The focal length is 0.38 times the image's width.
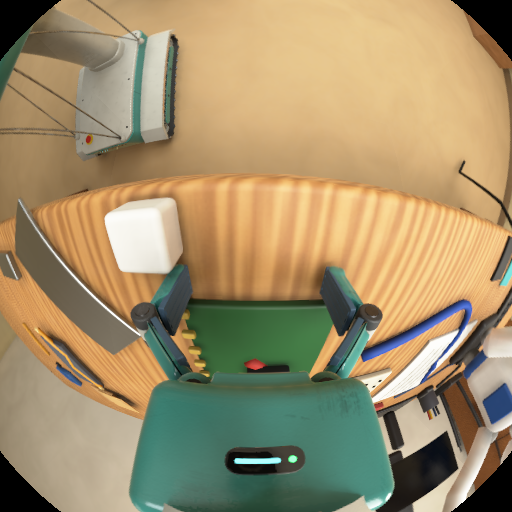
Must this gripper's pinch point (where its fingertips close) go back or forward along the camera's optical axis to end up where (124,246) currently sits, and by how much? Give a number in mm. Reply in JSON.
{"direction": "back", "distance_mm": 43}

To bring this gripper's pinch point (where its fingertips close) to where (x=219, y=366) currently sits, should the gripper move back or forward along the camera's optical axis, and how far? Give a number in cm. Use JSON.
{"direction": "forward", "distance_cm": 5.3}

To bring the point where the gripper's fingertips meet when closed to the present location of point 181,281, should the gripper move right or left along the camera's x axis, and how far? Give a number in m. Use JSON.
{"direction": "left", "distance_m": 0.048}

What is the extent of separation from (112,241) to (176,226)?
0.134 ft

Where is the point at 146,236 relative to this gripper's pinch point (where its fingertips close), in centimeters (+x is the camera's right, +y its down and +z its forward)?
(-5.8, -2.7, -4.6)

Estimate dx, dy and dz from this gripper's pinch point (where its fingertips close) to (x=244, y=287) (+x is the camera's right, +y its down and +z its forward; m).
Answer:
(-0.009, 0.007, 0.009)

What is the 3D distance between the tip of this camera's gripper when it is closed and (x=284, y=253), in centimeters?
2.7

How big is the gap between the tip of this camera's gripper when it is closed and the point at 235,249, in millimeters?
26

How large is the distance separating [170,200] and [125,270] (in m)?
0.051

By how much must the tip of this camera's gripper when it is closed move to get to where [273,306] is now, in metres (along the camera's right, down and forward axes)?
(0.013, 0.021, 0.008)

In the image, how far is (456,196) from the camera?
2.575ft

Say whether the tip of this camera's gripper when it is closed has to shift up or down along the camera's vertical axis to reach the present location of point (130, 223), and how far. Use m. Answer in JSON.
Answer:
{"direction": "up", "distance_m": 0.034}

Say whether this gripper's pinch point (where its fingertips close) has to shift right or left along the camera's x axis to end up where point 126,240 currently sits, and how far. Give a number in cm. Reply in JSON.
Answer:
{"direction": "left", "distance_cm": 7.2}

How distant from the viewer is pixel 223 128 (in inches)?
27.35

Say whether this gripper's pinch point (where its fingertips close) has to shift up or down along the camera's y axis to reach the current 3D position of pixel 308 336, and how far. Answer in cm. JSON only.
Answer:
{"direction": "down", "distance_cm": 5.6}

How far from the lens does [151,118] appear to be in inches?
20.76

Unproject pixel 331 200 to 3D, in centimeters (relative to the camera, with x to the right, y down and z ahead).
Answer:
(4.7, -3.5, 11.1)

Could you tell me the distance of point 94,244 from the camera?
123 mm

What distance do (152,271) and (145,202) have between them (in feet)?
0.133

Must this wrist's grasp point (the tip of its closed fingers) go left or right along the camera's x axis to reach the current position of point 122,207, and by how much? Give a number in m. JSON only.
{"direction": "left", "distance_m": 0.079}
